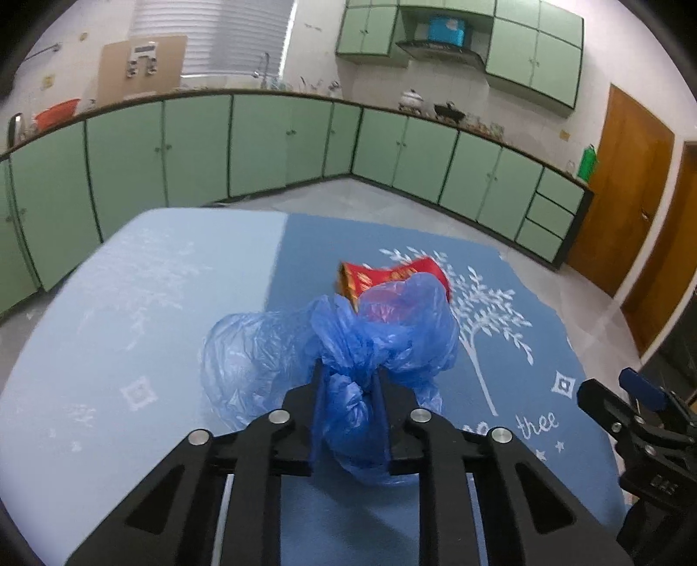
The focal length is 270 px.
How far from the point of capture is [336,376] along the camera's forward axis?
0.11m

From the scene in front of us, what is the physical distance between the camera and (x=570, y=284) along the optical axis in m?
1.61

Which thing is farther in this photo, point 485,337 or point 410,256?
point 410,256

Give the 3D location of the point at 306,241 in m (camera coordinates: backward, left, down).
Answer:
(-0.302, 0.049, -0.064)

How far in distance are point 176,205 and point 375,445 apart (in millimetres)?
1628

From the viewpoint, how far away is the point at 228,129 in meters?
1.23

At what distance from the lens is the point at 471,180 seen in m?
1.82

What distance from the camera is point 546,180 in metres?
1.44

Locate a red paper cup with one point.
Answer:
(383,276)

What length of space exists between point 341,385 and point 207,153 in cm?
162.4

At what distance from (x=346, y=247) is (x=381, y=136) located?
2260 mm

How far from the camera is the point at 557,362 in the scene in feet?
0.66

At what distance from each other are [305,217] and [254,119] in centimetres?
148.7

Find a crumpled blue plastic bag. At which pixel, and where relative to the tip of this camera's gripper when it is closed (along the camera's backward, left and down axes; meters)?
(391, 331), offset (0.011, -0.020, -0.019)

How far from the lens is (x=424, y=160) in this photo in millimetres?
1968

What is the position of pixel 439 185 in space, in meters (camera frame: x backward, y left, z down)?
(-2.008, -0.758, -0.928)

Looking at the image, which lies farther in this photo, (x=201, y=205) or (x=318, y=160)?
(x=318, y=160)

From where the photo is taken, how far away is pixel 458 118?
1.78m

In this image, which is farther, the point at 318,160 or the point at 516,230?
the point at 318,160
